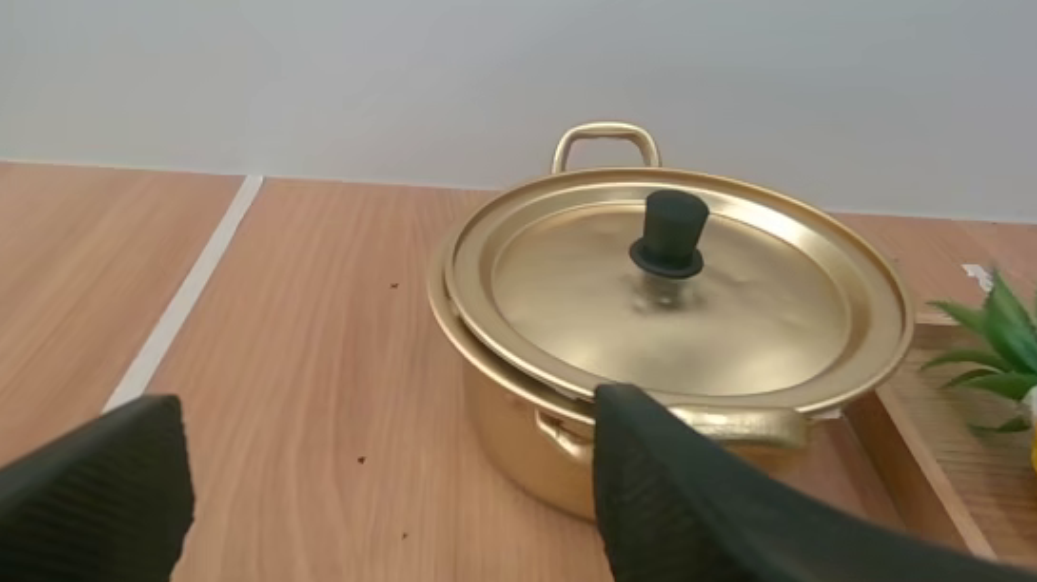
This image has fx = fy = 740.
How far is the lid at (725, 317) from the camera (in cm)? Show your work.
Real span ≈ 16.5 cm
Endpoints: (485, 208), (874, 385)
Apparent span = √((874 − 485)² + (385 − 208)²) = 427 px
Depth = focal length × real span ÷ apparent span = 740 × 16.5 ÷ 427 = 28.6 cm
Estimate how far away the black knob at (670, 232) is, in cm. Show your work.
Real span ≈ 3.2 cm
Endpoints: (664, 274), (678, 190)
Apparent span = √((678 − 664)² + (274 − 190)²) = 85 px
Depth = focal length × real span ÷ apparent span = 740 × 3.2 ÷ 85 = 27.9 cm
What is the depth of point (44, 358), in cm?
33.7
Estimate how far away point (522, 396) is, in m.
0.24
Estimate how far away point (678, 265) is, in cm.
27.8
